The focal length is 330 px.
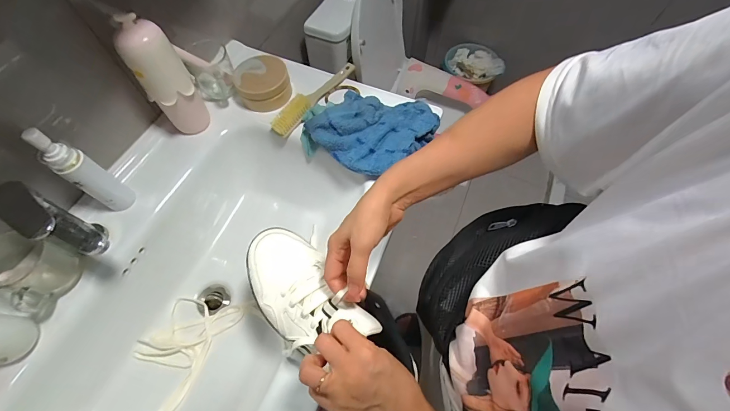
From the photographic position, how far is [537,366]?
0.26 metres

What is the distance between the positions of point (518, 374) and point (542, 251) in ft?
0.35

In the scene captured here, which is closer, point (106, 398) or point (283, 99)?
point (106, 398)

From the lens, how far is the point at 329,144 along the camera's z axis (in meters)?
0.58

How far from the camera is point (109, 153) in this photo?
2.072 ft

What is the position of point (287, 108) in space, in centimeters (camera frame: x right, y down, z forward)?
(-14.9, -18.6, 62.9)

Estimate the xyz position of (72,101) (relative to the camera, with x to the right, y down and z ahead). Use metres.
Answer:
(-0.503, -0.178, 0.562)

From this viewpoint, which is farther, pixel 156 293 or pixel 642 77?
pixel 156 293

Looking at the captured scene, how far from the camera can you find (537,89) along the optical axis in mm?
321

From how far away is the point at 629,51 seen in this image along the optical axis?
0.26 metres

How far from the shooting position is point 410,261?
1.38 meters

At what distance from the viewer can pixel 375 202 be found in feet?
1.07

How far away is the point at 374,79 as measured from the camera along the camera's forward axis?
50.78 inches

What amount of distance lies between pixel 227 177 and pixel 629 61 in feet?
2.04

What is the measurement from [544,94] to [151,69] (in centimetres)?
54.6

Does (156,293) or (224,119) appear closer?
(156,293)

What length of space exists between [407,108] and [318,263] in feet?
1.07

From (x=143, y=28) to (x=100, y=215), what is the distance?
305mm

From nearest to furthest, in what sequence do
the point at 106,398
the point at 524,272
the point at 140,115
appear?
the point at 524,272
the point at 106,398
the point at 140,115

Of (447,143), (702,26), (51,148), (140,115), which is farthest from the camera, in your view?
(140,115)

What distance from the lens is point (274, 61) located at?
64.4cm

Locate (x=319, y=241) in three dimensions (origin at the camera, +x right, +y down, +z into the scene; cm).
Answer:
(-8.8, 7.0, 63.2)

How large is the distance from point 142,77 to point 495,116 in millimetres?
519
